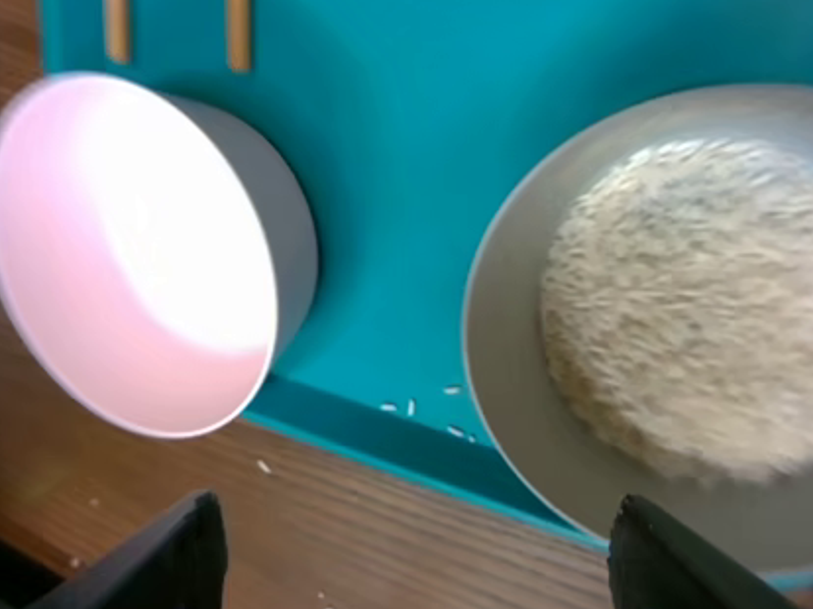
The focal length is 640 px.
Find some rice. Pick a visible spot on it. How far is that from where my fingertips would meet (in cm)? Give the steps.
Where the fingertips would meet: pixel (413, 528), depth ≈ 9.5 cm
Rice: pixel (731, 283), depth ≈ 17.1 cm
Ahead = object depth − fingertip depth = 17.1 − 9.5 = 7.6 cm
Right of the fingertips ≈ 8.6 cm
Down from the fingertips ≈ -3.8 cm
Straight-line distance = √(ahead² + right² + down²) = √(7.6² + 8.6² + (-3.8)²) = 12.1 cm
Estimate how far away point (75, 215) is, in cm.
23.4
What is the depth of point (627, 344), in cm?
18.6
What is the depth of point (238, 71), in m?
0.22
